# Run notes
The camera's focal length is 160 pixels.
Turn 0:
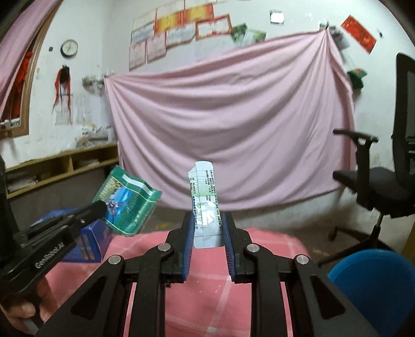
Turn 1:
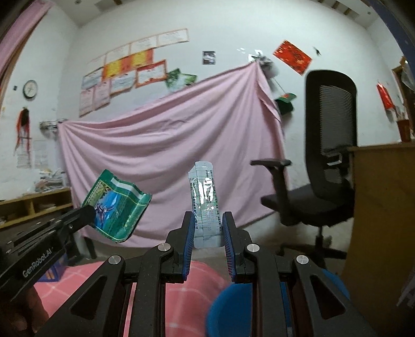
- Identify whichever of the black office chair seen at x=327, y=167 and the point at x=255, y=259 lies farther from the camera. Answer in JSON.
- {"estimate": "black office chair seen at x=327, y=167"}
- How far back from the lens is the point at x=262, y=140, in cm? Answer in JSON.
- {"estimate_cm": 108.1}
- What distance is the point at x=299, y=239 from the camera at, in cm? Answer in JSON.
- {"estimate_cm": 108.2}
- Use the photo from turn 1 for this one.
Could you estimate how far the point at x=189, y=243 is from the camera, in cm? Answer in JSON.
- {"estimate_cm": 8.6}
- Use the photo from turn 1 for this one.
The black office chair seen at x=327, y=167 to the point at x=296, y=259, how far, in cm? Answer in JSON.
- {"estimate_cm": 53.6}
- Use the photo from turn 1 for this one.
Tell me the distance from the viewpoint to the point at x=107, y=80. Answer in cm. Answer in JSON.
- {"estimate_cm": 111.8}
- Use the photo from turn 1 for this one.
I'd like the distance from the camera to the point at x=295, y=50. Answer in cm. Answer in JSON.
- {"estimate_cm": 107.3}
